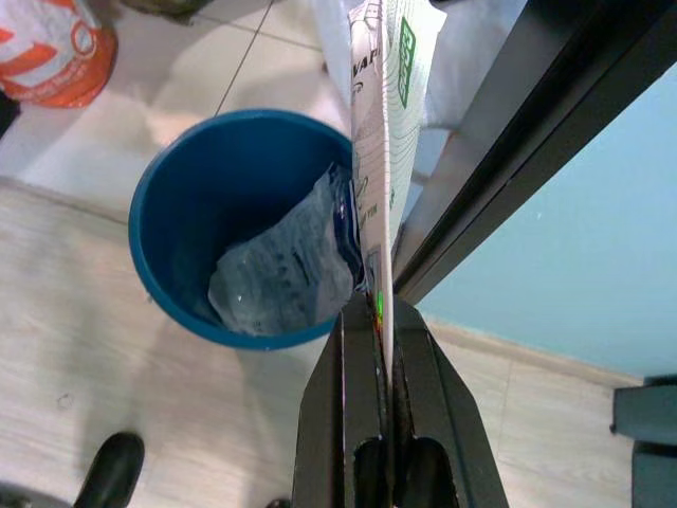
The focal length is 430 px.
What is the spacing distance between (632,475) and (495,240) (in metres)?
0.60

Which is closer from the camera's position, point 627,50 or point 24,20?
point 627,50

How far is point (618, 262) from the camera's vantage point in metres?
0.39

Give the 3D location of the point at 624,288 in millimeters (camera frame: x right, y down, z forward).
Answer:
(290, 39, 433)

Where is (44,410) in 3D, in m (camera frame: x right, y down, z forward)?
(-0.452, 0.247, 0.660)

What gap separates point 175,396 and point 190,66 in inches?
26.69

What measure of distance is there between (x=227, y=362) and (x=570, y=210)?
56.6cm

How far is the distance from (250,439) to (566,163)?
1.970 feet

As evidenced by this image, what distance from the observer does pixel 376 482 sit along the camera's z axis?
68 millimetres

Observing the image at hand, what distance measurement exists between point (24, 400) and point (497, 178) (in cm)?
74.8

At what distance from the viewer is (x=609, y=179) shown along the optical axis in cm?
28.6

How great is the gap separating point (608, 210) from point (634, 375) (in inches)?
21.59

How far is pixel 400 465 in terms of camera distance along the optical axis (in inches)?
2.73

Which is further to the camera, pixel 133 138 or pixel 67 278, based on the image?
pixel 133 138

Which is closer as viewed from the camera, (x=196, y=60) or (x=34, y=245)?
(x=34, y=245)

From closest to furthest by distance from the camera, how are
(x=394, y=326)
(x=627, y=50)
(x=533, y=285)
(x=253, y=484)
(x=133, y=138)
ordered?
1. (x=394, y=326)
2. (x=627, y=50)
3. (x=533, y=285)
4. (x=253, y=484)
5. (x=133, y=138)

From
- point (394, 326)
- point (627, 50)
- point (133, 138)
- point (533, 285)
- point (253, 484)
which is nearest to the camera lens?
point (394, 326)

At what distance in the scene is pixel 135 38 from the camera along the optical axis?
93.7 centimetres

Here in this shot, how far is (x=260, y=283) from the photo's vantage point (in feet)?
2.37

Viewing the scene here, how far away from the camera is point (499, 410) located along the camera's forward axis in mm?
719

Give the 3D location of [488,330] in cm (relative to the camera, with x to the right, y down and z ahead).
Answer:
(23.6, 12.8, 67.5)

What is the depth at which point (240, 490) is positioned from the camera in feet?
2.12

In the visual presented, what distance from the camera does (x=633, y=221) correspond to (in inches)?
12.79
